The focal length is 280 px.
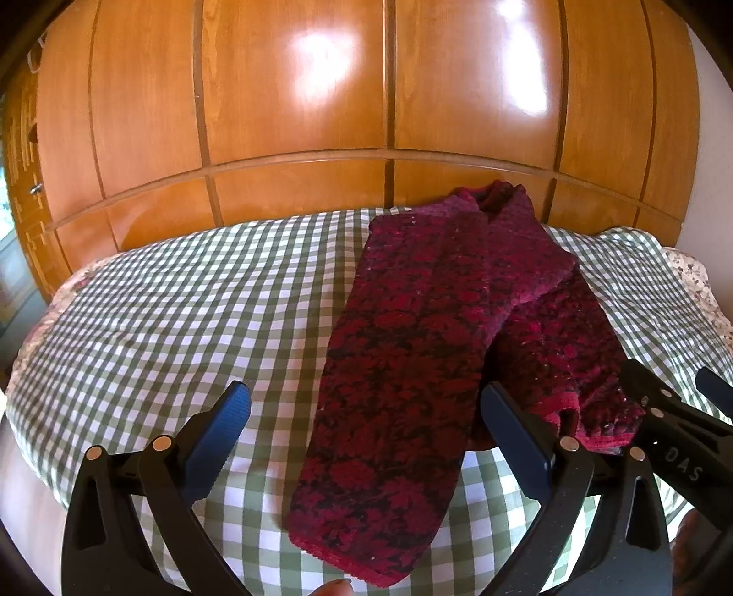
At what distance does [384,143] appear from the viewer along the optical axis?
1.792ft

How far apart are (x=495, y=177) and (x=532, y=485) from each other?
70.2 cm

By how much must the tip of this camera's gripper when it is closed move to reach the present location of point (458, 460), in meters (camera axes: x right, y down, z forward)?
(0.060, 0.062, 0.023)

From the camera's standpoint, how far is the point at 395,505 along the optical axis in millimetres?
139

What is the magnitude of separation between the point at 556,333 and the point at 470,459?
188 mm

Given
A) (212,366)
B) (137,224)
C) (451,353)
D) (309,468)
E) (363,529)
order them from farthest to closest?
(137,224) > (212,366) > (451,353) > (309,468) > (363,529)

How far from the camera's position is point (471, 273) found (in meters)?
0.287

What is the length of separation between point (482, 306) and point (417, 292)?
0.224 feet

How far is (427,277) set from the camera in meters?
0.300

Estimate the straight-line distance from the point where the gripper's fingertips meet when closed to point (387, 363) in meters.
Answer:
0.096

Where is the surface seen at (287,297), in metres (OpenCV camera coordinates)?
(-0.099, -0.012, 0.358)

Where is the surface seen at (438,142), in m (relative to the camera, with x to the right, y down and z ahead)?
(0.169, -0.370, 0.544)

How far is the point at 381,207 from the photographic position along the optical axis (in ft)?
2.094

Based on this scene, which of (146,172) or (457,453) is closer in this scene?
(457,453)

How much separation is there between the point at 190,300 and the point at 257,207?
0.332 meters

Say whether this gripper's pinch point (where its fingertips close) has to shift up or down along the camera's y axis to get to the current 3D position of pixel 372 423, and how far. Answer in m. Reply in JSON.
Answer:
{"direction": "down", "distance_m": 0.046}

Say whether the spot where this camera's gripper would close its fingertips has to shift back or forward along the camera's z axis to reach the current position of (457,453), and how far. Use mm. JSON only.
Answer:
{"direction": "forward", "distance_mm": 27}

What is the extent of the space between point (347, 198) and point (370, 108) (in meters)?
0.221

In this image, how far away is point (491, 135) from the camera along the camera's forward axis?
1.716ft

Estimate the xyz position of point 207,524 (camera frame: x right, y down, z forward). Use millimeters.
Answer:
(-124, 172, 148)

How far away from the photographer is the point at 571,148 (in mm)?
516

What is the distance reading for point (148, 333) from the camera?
1.063 feet

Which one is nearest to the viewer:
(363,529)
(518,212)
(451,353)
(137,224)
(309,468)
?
(363,529)

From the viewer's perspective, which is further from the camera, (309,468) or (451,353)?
(451,353)

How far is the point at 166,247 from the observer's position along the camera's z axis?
51.5 centimetres

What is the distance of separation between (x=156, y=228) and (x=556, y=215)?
1.131 m
